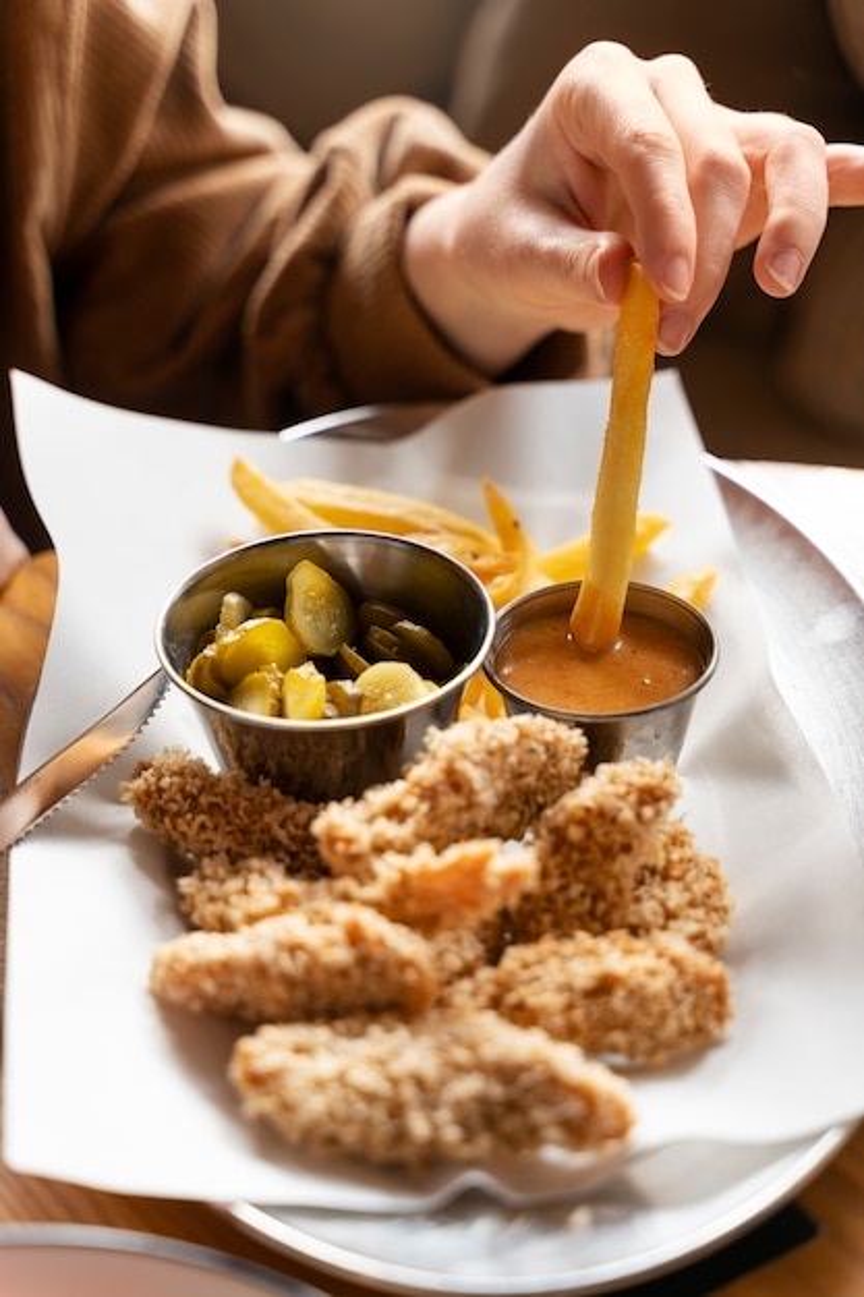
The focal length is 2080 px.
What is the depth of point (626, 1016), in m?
0.412
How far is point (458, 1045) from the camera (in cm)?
39.5
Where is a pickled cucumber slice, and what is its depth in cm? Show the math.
Position in the image: (318, 610)
Edges: (301, 560), (334, 653)
Apparent size = √((334 − 301)² + (653 − 560)²) = 99 px
True size ≈ 2.4 cm
Distance = focal length × true size / apparent size = 2080 × 2.4 / 99 = 50.4 cm
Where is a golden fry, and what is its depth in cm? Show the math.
Position in the image: (620, 473)
Edges: (595, 651), (637, 262)
Apparent size = √((637 − 595)² + (651 − 262)²) = 391 px
True size ≈ 9.4 cm
Distance = focal length × true size / apparent size = 2080 × 9.4 / 391 = 50.0 cm
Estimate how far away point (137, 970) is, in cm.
43.5
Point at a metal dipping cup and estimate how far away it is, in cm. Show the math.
Position in the image: (342, 736)
Edges: (189, 699), (492, 608)
Apparent size = √((492 − 189)² + (699 − 608)²) = 316 px
True size ≈ 7.6 cm
Distance = focal length × true size / apparent size = 2080 × 7.6 / 316 = 50.0 cm
